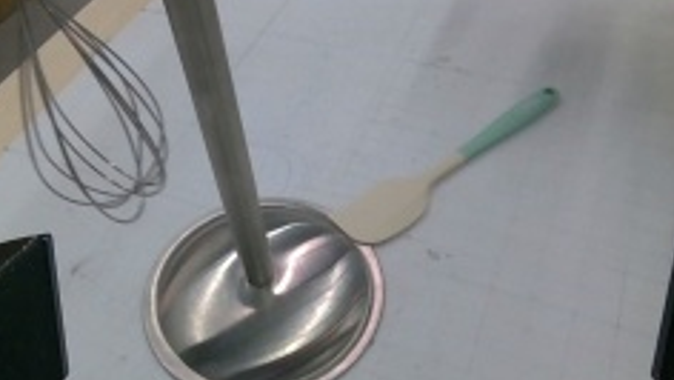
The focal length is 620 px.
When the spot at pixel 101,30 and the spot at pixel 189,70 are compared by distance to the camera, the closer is the spot at pixel 189,70.
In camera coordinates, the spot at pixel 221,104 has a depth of 261 mm.
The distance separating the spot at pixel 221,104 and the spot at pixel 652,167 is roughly 318 mm.
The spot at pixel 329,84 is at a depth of 509 mm.
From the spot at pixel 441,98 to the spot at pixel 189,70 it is 285 mm.
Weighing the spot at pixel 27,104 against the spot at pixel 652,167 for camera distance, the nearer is the spot at pixel 652,167.
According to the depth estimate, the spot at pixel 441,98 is 494 mm from the camera.
